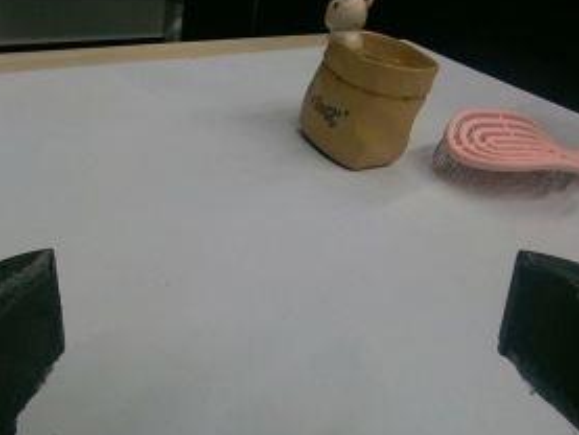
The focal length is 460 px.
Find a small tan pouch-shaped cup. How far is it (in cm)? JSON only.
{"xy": [371, 84], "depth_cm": 29.1}
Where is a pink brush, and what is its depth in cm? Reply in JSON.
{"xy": [496, 153], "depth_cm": 33.4}
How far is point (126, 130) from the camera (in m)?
0.32
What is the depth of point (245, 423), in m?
0.17
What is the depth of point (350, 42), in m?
0.31
